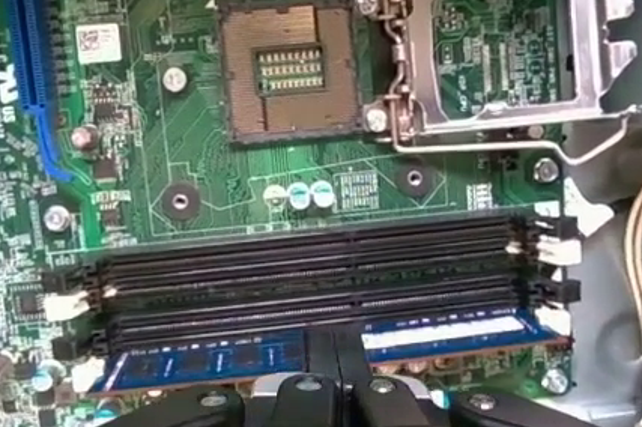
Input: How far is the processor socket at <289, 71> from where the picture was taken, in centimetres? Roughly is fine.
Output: 18 centimetres
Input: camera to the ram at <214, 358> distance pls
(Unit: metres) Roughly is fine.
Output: 0.18 metres
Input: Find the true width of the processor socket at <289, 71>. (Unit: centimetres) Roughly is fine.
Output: 4 centimetres
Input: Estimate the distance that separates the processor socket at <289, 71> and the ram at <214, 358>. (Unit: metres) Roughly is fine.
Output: 0.09 metres
